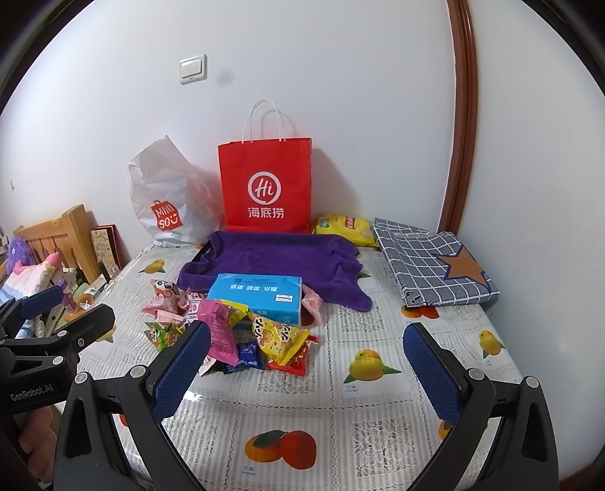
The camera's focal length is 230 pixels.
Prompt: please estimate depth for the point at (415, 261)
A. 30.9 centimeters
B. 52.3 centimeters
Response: B

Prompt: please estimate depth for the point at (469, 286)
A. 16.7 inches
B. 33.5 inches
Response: A

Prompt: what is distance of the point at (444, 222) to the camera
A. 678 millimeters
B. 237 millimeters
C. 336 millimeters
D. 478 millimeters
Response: A

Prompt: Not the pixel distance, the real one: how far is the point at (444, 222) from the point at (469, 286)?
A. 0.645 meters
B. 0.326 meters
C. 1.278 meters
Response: B

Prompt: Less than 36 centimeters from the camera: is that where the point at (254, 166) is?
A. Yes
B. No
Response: B

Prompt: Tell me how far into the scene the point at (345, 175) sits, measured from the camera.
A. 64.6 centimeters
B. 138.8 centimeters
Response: A

